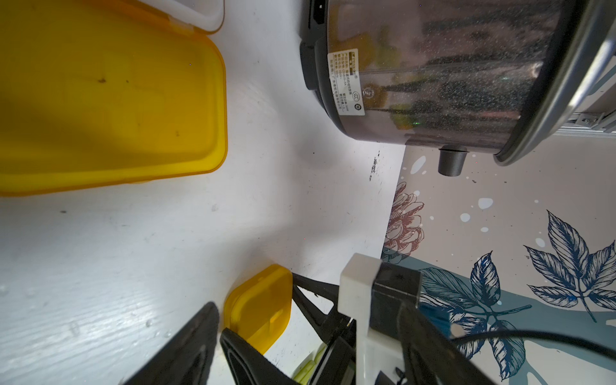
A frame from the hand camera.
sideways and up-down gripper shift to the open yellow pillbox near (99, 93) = left 9.0 cm, then up 8.0 cm
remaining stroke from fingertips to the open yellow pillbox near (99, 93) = 3.9 cm
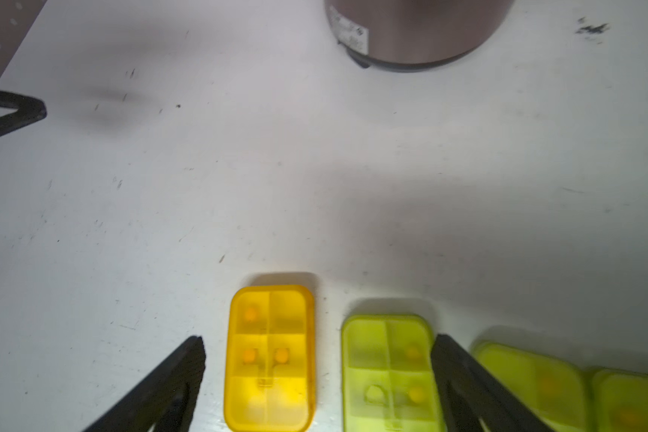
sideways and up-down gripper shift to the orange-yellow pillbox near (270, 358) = left 3.9 cm, then down 10.1 cm
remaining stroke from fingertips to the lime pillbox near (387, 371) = 5.1 cm
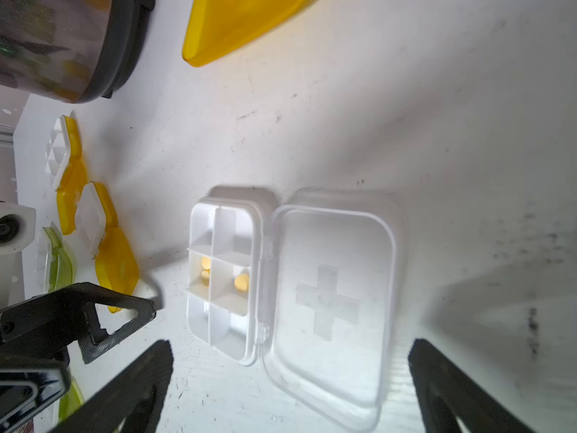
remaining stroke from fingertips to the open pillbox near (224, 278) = 7.2 cm
